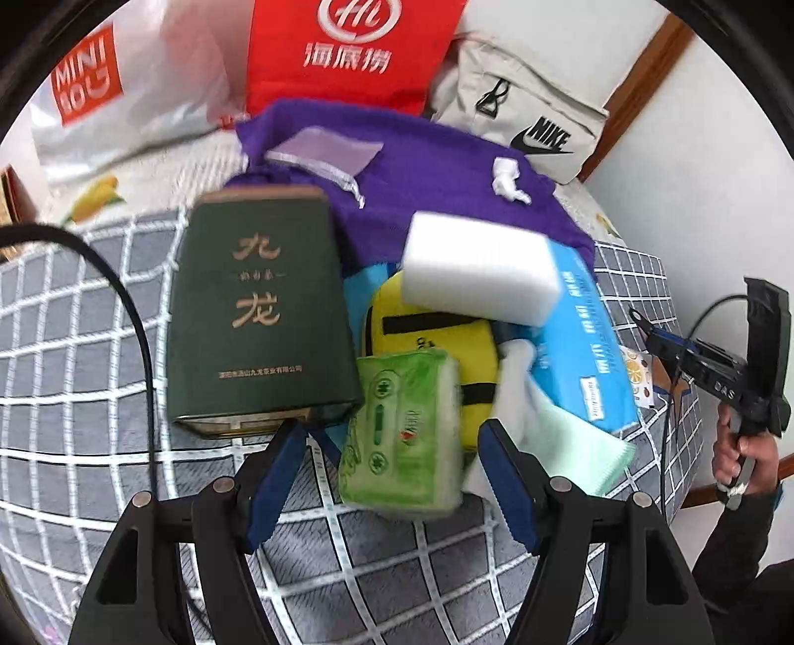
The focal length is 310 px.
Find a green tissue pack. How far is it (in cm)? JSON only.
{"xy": [401, 464], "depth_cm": 12.0}
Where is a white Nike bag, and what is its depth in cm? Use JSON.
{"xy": [500, 95], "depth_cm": 28.0}
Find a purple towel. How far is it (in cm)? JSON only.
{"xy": [428, 166], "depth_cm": 29.2}
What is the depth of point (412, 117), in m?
0.289
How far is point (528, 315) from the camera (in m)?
0.149
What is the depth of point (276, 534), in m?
0.123
